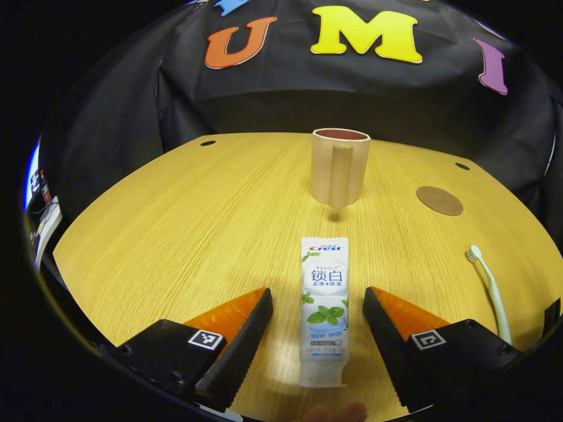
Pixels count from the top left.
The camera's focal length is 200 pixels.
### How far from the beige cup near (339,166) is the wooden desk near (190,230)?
Around 19.3 cm

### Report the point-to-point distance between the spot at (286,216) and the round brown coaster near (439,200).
Around 24.3 cm

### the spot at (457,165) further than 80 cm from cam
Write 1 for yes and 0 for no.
0

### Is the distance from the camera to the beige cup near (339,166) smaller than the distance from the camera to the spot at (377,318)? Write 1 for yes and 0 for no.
0

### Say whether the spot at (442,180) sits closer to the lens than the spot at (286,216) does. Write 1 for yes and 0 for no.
0

